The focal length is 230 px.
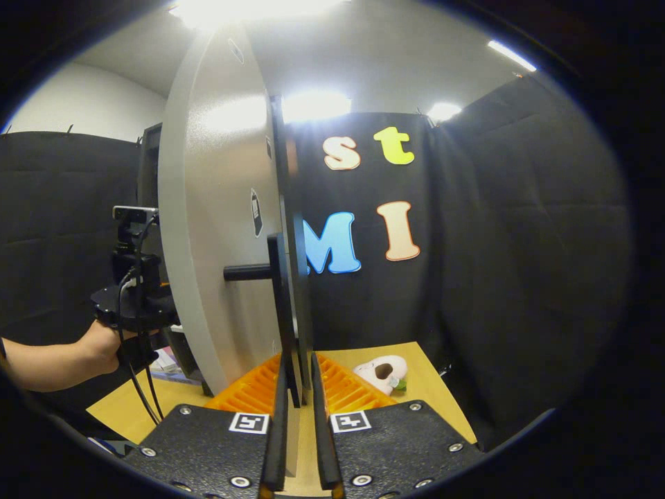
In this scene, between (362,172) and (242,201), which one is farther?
(362,172)

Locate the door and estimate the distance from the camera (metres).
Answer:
(213, 229), 0.098 metres

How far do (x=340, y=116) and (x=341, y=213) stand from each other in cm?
71.7

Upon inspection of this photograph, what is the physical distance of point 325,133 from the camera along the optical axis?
1.085 m

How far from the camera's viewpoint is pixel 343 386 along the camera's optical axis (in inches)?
3.53

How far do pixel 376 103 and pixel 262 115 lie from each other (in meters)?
1.294

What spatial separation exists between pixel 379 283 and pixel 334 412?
3.146 ft

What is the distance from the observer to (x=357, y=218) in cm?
101.9

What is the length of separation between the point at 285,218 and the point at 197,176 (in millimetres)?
344

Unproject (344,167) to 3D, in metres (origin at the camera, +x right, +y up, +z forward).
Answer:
(0.073, 0.467, 1.050)

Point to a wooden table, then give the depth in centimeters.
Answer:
(427, 381), 56.5 centimeters

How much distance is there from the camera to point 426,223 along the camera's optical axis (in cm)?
101.5

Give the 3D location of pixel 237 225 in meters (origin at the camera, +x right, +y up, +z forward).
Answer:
(-0.064, 0.019, 0.141)

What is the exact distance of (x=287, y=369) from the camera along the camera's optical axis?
11.2 centimetres

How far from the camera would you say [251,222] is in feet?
0.585

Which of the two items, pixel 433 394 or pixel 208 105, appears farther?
pixel 433 394

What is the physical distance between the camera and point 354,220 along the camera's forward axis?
101.8cm

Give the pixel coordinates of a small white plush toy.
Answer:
(382,371)

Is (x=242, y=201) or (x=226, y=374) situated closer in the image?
(x=226, y=374)

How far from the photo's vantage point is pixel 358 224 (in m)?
1.016
